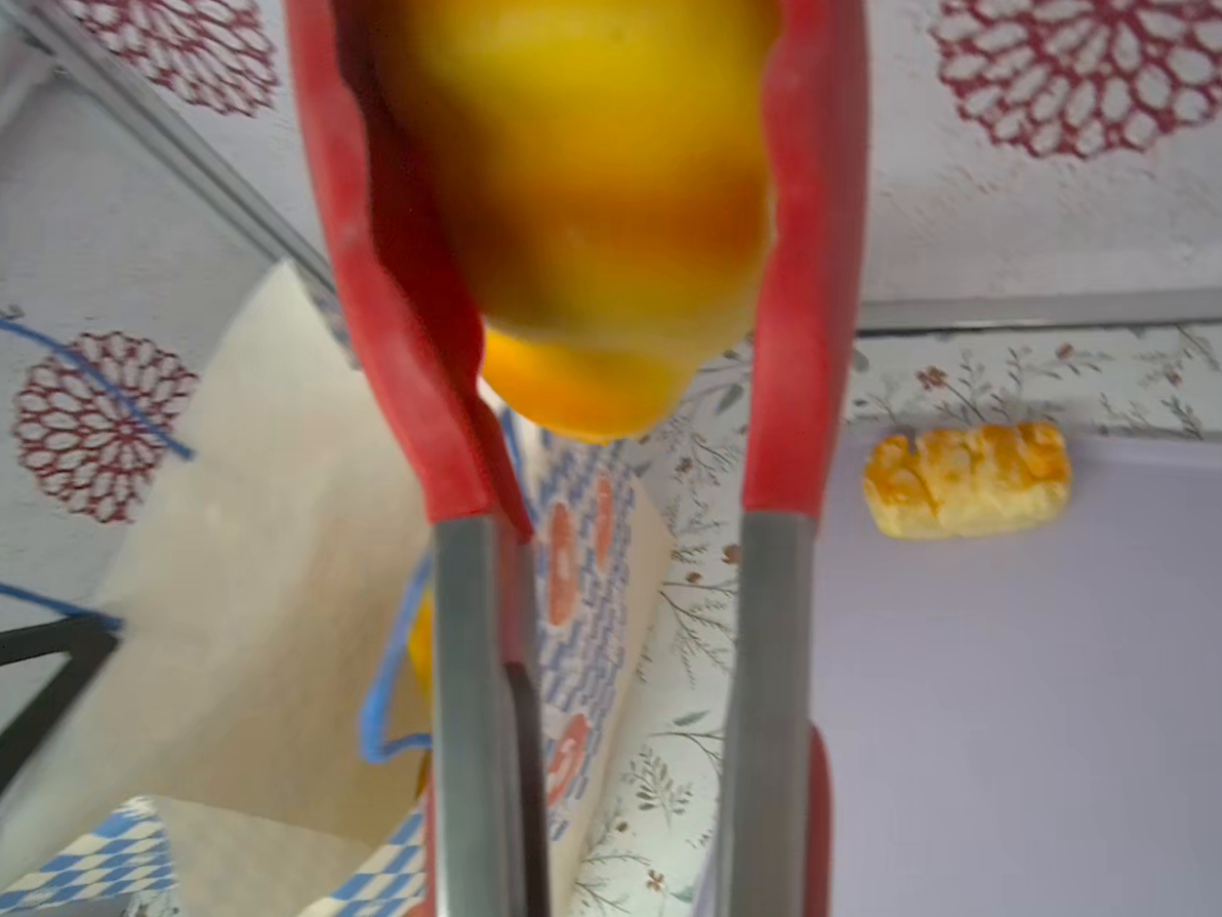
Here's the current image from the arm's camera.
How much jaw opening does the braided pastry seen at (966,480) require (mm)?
61 mm
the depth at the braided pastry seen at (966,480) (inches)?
15.7 in
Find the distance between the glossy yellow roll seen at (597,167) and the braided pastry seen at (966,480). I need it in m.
0.369 m
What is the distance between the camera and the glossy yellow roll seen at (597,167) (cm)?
9.1 cm
